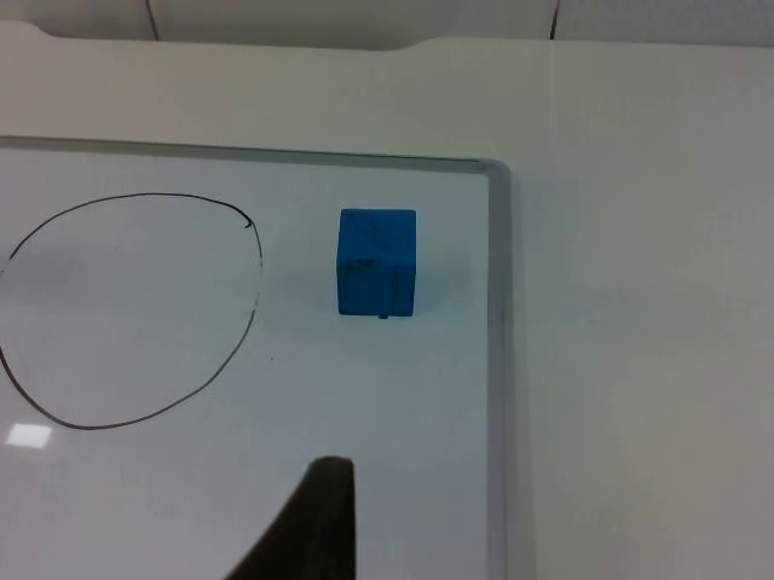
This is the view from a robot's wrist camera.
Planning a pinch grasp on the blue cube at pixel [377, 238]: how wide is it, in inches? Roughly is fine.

That'd be about 2 in.

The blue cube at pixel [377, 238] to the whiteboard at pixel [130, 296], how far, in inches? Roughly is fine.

About 7 in apart.

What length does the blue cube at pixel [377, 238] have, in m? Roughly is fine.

About 0.07 m.

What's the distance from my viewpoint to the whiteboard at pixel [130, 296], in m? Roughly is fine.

Looks like 0.50 m.

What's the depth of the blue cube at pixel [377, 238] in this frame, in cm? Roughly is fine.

46 cm, roughly.

